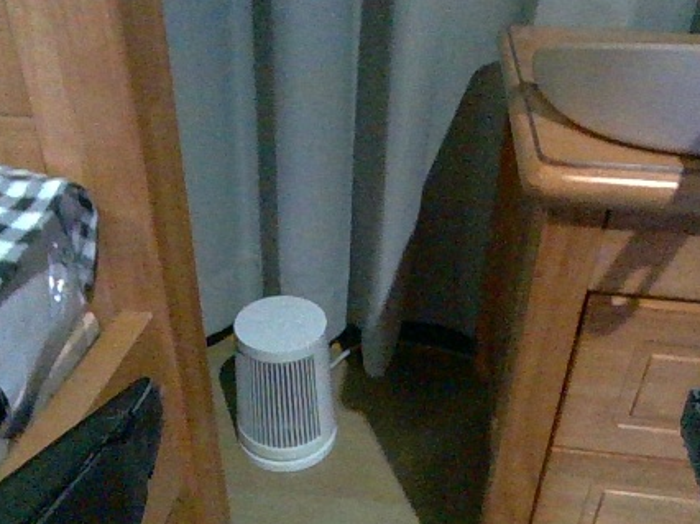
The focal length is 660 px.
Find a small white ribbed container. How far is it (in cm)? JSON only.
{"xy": [285, 399], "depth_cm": 77.5}
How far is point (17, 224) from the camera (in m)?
0.31
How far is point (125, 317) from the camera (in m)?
0.41
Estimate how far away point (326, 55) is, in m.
0.73
